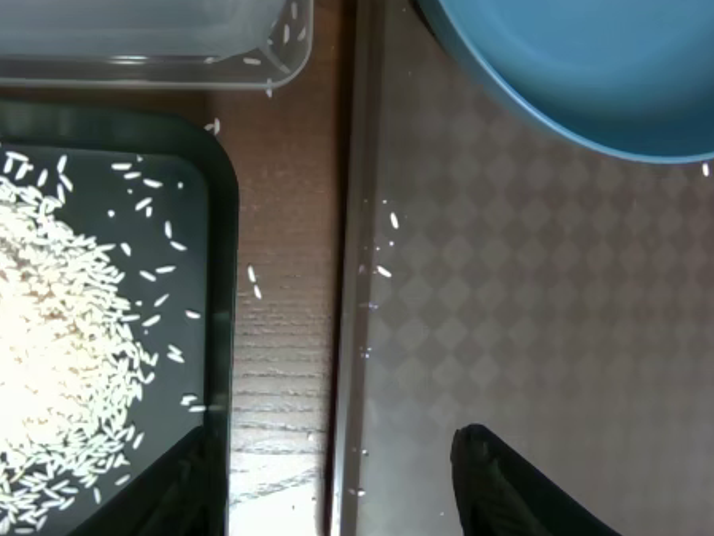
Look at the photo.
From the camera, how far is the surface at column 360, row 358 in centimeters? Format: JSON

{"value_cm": 22.1}

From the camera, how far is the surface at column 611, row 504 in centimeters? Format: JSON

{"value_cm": 26.3}

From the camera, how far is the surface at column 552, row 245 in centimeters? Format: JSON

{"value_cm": 23.7}

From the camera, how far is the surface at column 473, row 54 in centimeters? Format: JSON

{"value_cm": 17.0}

